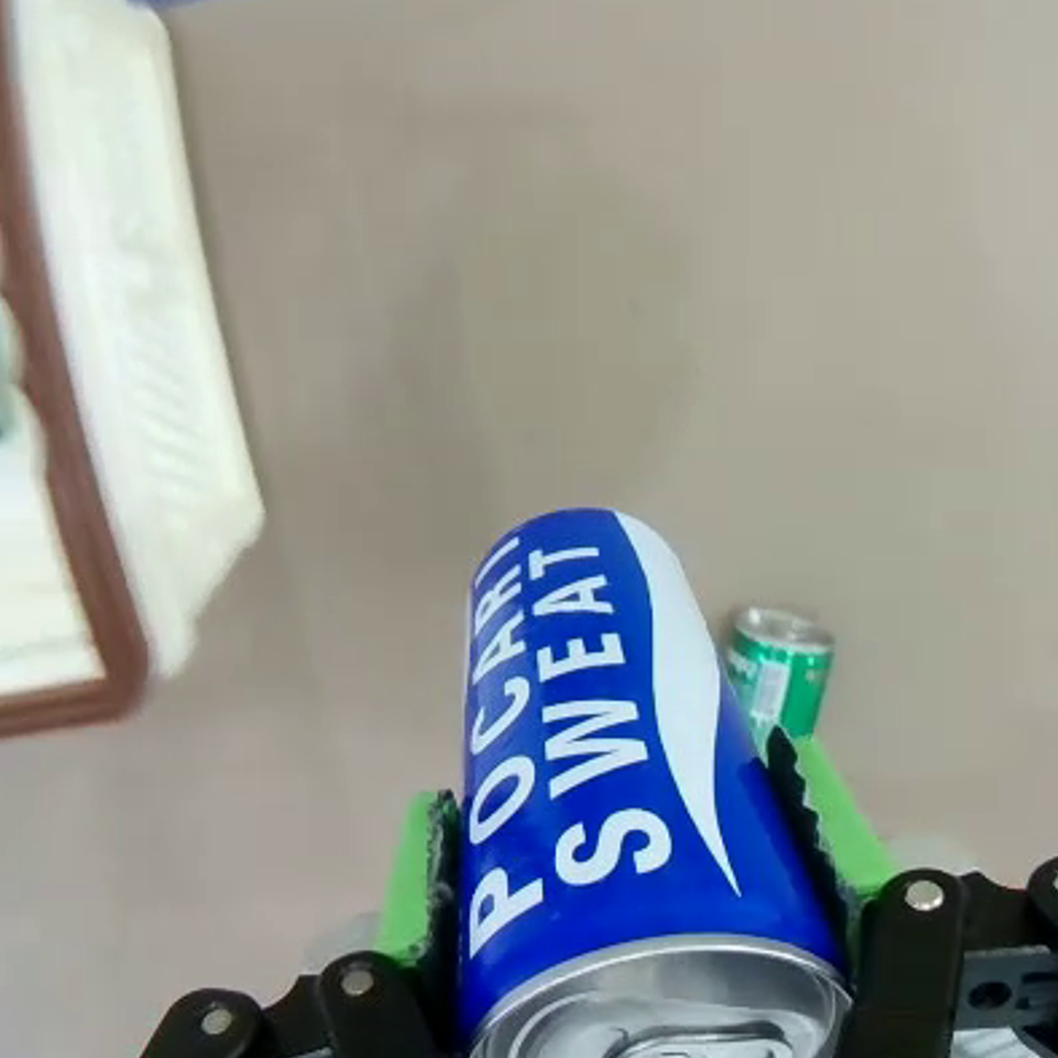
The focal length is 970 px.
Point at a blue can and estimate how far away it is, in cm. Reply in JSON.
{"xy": [648, 949], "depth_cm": 9.5}
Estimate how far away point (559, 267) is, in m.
0.440
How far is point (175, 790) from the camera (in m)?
0.487
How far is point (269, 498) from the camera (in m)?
0.453
